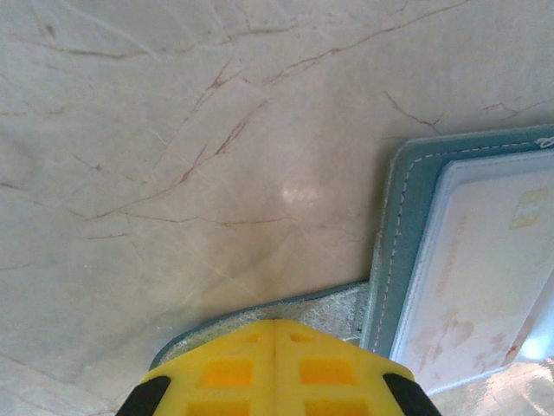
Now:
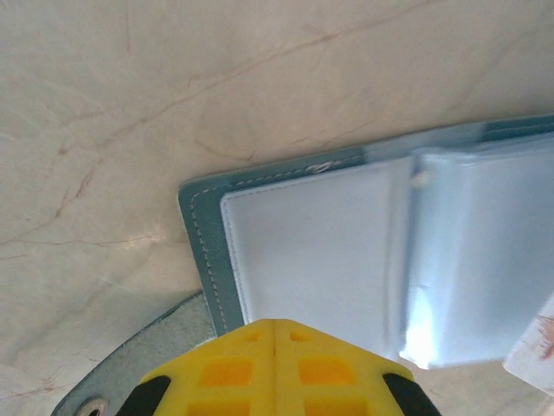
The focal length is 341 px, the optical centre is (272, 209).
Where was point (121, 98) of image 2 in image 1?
[317, 12]
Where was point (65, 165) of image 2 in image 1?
[215, 104]
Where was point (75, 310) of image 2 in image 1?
[171, 312]
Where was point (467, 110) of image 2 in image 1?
out of view
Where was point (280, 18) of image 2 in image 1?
out of view
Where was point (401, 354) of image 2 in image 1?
[501, 363]
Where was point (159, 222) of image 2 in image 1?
[308, 199]
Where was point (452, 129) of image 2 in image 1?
out of view
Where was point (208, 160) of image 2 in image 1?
[389, 120]
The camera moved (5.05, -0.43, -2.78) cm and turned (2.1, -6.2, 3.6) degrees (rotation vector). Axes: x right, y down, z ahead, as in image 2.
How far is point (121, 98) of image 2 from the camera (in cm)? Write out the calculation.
Match in image 1: (317, 12)
Lens distortion: small
With the camera's turn undone = (317, 12) rotated by (-2.1, 6.2, -3.6) degrees = (342, 21)
Parallax in x = 342 − 121 = 221 px
Pixels from centre = 342 − 272 = 70 px
Depth = (focal length × move right − pixels from centre × move ahead) / parallax = (341 × 5.05 − 70 × (-2.78)) / 221 = (1722.05 − (-194.6)) / 221 = 1916.65 / 221 = 8.7 cm
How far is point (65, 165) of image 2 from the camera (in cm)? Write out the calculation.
Match in image 1: (215, 104)
Lens distortion: small
With the camera's turn undone = (215, 104) rotated by (-2.1, 6.2, -3.6) degrees = (247, 121)
Parallax in x = 247 − 65 = 182 px
Pixels from centre = 247 − 272 = -25 px
Depth = (focal length × move right − pixels from centre × move ahead) / parallax = (341 × 5.05 − (-25) × (-2.78)) / 182 = (1722.05 − 69.5) / 182 = 1652.55 / 182 = 9.1 cm
